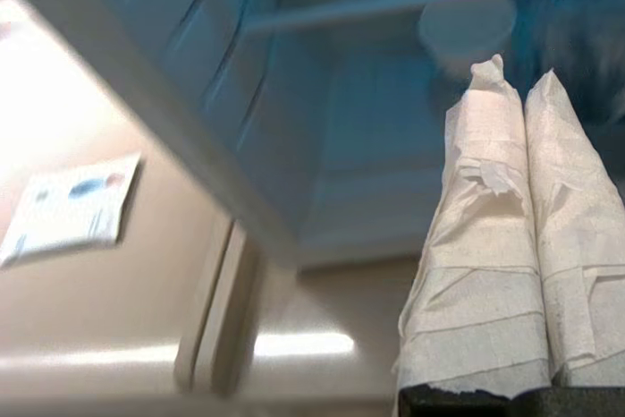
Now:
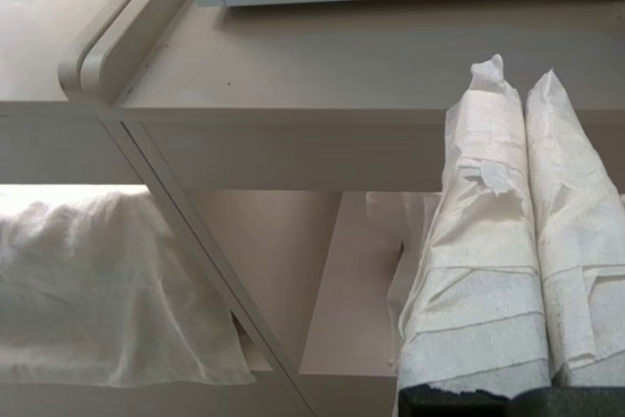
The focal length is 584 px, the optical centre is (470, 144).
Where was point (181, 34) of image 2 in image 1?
[268, 294]
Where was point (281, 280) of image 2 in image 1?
hidden
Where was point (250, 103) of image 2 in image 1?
[349, 389]
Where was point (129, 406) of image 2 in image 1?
out of view
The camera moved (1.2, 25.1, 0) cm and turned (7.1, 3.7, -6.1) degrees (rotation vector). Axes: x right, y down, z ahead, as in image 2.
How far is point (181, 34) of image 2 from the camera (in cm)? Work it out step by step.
In image 1: (268, 294)
Lens distortion: small
Corrected for the turn = (268, 294) rotated by (-7.1, -3.7, 6.1) degrees = (196, 353)
Parallax in y = 353 − 34 = 319 px
Pixels from centre = 353 − 144 = 209 px
Depth = (focal length × move down − pixels from centre × move ahead) ÷ parallax = (584 × 25.1 − 209 × 0) ÷ 319 = (14658.4 − 0) ÷ 319 = 14658.4 ÷ 319 = 46.0 cm
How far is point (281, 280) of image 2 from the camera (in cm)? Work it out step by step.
In image 1: hidden, so can't triangulate
Depth ≈ 71.0 cm
